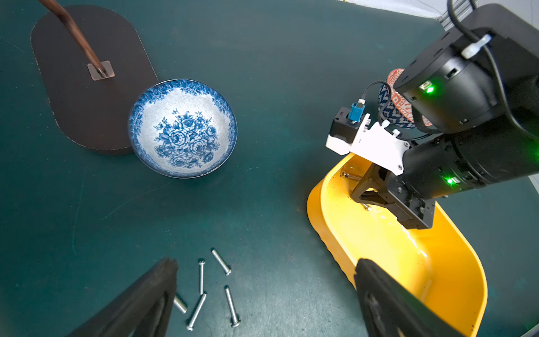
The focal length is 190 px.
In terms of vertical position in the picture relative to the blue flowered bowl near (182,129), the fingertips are further down.
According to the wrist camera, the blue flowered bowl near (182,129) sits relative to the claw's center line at 0.4 inches up.
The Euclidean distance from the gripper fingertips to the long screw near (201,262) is 6.4 inches.
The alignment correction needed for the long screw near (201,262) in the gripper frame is 3.1 inches left and 4.4 inches down.
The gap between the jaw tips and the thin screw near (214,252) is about 6.2 inches.
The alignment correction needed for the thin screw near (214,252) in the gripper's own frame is 2.5 inches left and 4.2 inches down.
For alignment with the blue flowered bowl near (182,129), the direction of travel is left.
